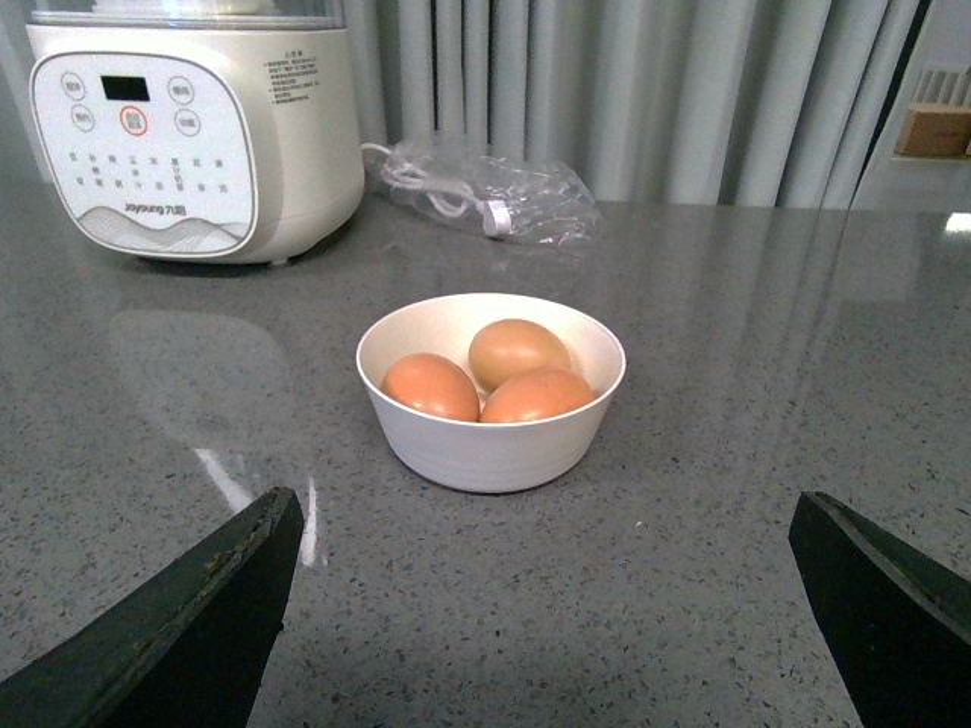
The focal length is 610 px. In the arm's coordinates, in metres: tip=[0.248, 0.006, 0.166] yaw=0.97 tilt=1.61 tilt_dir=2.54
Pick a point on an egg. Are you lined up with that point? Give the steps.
Egg: at (427, 382)
Going straight down, the gripper lands: below the image
Error right in the image ≈ -0.036 m
Error up in the image ≈ 0.144 m
Image right, in the arm's axes = (cos(yaw), sin(yaw)) = (cos(0.97), sin(0.97)) = (0.565, 0.825)
Image up, in the arm's axes = (-sin(yaw), cos(yaw)) = (-0.825, 0.565)
Move = error right · image right + error up · image up = -0.036 · (0.565, 0.825) + 0.144 · (-0.825, 0.565) = (-0.139, 0.052) m
New position = tip + move = (0.248, 0.006) + (-0.139, 0.052) = (0.109, 0.058) m
Length of the move = √((-0.139)² + 0.052²) = 0.148 m
Lined up (within 0.02 m)? 0.148 ≥ 0.02, so no
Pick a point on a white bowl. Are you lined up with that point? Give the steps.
White bowl: at (463, 455)
Going straight down, the gripper lands: below the image
Error right in the image ≈ -0.020 m
Error up in the image ≈ 0.114 m
Image right, in the arm's axes = (cos(yaw), sin(yaw)) = (cos(0.97), sin(0.97)) = (0.565, 0.825)
Image up, in the arm's axes = (-sin(yaw), cos(yaw)) = (-0.825, 0.565)
Move = error right · image right + error up · image up = -0.020 · (0.565, 0.825) + 0.114 · (-0.825, 0.565) = (-0.105, 0.048) m
New position = tip + move = (0.248, 0.006) + (-0.105, 0.048) = (0.143, 0.054) m
Length of the move = √((-0.105)² + 0.048²) = 0.115 m
Lined up (within 0.02 m)? 0.115 ≥ 0.02, so no
